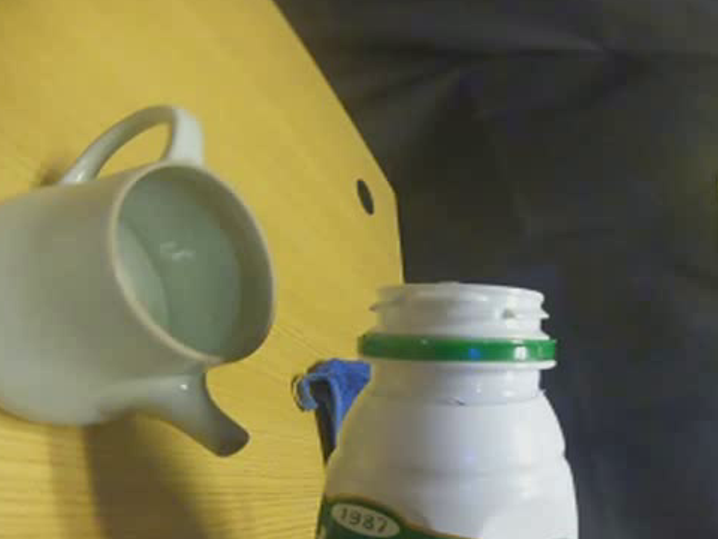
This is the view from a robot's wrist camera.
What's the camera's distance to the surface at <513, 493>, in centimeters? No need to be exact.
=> ~7 cm
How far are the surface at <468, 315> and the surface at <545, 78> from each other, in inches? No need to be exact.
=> ~27 in
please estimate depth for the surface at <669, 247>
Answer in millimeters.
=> ~498 mm
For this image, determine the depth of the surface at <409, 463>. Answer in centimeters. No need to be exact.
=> ~7 cm
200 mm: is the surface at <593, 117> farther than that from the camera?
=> yes
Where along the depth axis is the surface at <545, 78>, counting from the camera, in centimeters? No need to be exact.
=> ~60 cm
